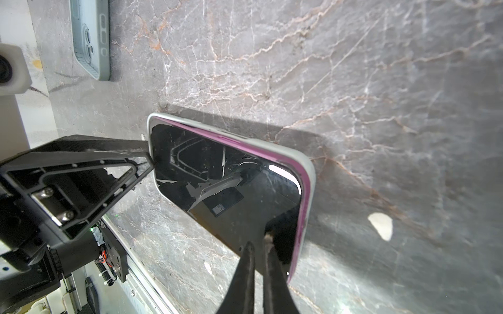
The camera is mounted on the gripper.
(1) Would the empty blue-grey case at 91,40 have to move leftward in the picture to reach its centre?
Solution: no
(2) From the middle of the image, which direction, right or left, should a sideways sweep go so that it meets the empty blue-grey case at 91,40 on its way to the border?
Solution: left
